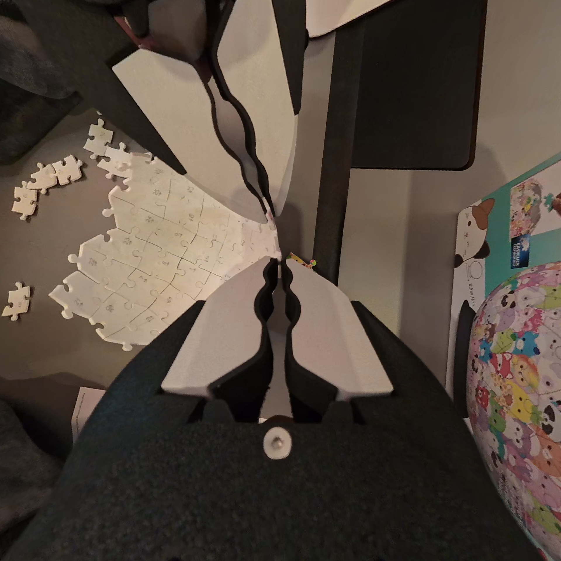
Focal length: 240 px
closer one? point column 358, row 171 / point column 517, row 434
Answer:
Point column 517, row 434
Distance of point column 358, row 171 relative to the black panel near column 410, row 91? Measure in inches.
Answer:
3.1 inches
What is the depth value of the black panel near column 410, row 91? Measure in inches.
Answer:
7.8 inches
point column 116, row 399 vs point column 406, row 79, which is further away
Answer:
Point column 406, row 79
